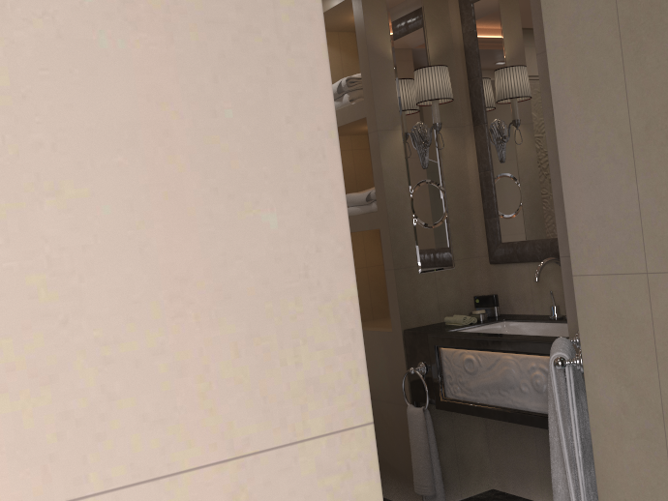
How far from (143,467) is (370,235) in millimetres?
4148

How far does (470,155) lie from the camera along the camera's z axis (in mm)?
4145

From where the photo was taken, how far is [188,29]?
582 millimetres

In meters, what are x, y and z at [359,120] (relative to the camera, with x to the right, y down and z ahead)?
(0.12, -0.62, 4.08)

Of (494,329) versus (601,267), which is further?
(494,329)

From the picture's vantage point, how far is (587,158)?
5.74ft

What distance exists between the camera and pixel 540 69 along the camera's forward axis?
2.63 metres

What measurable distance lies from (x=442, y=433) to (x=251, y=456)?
355cm

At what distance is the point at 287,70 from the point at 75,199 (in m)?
0.18

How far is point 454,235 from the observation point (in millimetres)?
4111

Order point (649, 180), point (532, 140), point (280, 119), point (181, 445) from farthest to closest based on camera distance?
point (532, 140) → point (649, 180) → point (280, 119) → point (181, 445)

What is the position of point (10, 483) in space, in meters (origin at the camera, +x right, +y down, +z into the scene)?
(-0.19, 0.14, 0.51)

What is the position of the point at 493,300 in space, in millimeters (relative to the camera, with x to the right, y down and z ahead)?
(743, 233, 3971)

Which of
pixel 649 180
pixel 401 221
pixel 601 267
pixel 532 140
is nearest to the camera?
pixel 649 180

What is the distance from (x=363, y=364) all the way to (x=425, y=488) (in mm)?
3255

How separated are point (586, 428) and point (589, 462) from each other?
0.09 metres

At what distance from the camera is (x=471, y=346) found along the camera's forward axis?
3.41 meters

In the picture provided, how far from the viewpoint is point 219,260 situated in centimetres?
58

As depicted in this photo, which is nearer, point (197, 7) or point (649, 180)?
point (197, 7)

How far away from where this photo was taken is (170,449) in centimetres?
56

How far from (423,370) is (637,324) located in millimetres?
2160

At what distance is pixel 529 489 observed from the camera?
3.92 meters

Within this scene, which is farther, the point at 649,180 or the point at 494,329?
the point at 494,329
